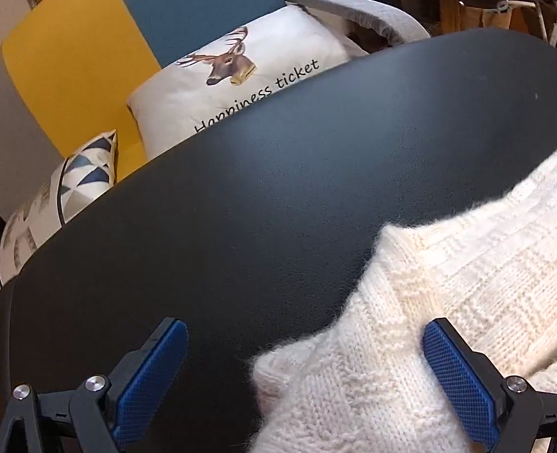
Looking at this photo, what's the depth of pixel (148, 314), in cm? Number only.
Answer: 21.2
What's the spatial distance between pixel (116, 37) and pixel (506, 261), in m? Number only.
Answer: 0.864
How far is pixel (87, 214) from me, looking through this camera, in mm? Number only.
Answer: 317
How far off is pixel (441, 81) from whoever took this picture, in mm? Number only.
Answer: 250
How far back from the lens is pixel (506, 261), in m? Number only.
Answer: 0.120
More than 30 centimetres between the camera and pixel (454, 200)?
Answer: no
